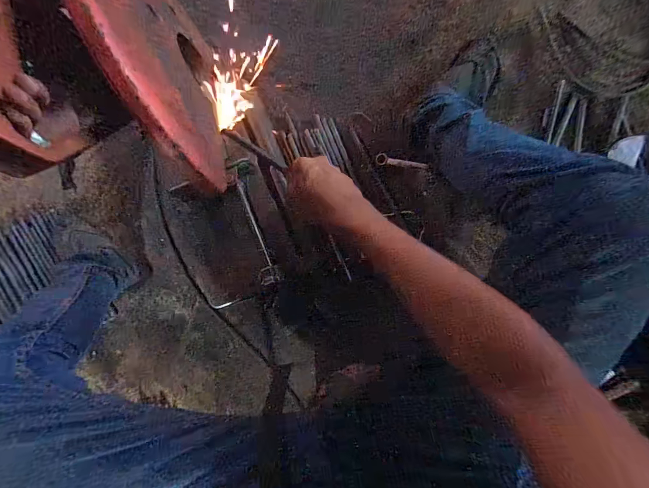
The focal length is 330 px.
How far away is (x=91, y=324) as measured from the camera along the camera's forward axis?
0.766 m

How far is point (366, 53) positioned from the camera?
0.758 metres

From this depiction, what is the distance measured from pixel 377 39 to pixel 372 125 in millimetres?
207

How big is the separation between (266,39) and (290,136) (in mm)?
229

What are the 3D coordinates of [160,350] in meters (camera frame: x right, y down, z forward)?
(-0.388, 0.252, 0.780)

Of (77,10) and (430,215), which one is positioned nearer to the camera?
(77,10)

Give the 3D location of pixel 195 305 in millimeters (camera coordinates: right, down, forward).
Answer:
(-302, 144, 773)

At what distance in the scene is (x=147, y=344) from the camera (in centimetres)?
78.5

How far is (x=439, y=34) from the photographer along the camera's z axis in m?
0.698

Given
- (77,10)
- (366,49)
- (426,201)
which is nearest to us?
(77,10)

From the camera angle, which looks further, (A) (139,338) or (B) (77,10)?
(A) (139,338)

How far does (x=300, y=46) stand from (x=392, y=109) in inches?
10.60

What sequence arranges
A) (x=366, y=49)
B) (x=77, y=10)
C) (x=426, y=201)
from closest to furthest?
(x=77, y=10)
(x=426, y=201)
(x=366, y=49)

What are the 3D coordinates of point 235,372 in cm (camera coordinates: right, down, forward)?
(-20.2, 29.2, 75.0)

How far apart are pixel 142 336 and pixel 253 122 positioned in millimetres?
564

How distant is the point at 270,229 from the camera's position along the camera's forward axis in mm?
676

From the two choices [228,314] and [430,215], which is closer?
[430,215]

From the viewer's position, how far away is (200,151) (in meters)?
0.342

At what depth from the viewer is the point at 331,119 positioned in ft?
2.415

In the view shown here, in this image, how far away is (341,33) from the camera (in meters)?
0.748

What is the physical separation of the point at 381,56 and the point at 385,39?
34 mm

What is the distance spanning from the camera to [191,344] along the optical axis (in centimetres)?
77.6

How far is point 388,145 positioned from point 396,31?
258 mm
